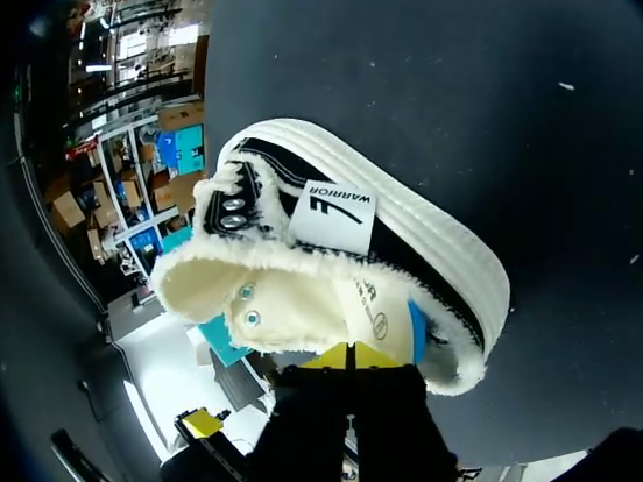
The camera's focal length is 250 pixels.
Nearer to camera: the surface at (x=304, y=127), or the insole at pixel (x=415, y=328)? insole at pixel (x=415, y=328)
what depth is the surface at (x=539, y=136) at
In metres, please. 0.063
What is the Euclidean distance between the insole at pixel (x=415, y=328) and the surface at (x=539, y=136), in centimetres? 9.8
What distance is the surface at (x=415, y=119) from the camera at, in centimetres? 10.8
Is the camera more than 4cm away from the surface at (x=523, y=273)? Yes
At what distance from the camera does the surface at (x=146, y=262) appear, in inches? 116.0
